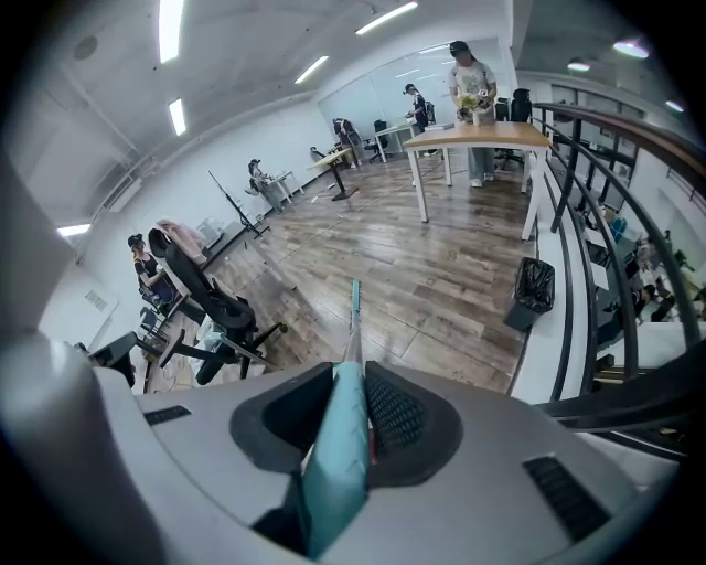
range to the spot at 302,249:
2.1 m
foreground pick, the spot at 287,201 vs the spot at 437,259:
the spot at 437,259
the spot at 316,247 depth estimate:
2.0 m
